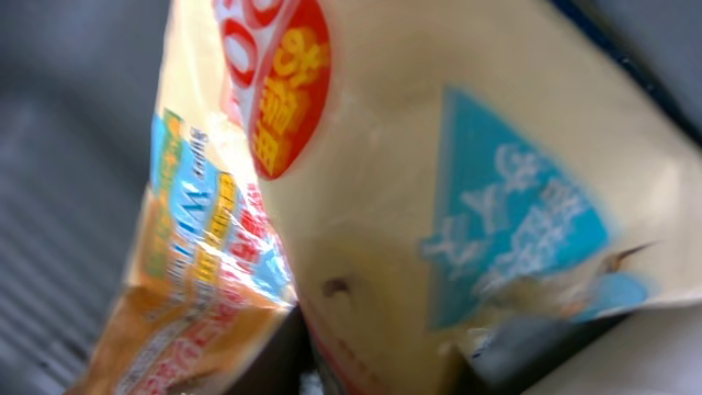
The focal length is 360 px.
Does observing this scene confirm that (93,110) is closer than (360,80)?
No

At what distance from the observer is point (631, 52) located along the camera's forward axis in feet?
0.240

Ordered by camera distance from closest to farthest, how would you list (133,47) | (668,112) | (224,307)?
(668,112), (133,47), (224,307)

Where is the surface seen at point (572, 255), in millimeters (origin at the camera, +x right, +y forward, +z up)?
(53, 85, -14)

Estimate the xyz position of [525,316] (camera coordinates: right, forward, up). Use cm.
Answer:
(4.7, 9.5, -3.2)

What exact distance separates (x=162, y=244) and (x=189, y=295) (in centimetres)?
2.1

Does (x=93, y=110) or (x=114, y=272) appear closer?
(x=93, y=110)

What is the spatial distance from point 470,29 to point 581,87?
2.7 centimetres

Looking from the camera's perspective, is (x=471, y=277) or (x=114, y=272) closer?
(x=471, y=277)

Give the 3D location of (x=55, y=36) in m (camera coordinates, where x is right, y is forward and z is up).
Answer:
(-0.081, 0.096, 0.044)

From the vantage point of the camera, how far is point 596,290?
88 millimetres

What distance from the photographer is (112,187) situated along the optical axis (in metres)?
0.117

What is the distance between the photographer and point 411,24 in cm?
7.5

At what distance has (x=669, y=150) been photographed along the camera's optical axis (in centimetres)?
7.6

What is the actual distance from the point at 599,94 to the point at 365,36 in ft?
0.169

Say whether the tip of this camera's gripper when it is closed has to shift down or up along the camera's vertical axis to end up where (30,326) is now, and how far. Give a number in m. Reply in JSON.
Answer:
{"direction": "down", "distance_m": 0.021}

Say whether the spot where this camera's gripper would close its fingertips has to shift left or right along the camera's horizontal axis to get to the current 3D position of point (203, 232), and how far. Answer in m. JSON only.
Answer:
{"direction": "left", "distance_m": 0.046}

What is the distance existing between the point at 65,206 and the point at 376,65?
0.392 ft

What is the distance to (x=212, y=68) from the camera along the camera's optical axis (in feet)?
0.299

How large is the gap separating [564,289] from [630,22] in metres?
0.061

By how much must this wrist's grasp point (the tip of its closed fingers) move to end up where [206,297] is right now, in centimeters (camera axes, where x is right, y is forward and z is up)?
(-4.9, 2.6, 0.0)

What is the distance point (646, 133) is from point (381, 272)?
66 mm

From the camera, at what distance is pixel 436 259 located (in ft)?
0.290

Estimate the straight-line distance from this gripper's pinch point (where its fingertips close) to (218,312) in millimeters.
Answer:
52

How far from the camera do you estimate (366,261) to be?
0.291 feet

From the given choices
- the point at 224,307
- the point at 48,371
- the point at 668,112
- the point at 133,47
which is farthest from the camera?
the point at 48,371

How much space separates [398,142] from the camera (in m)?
0.084
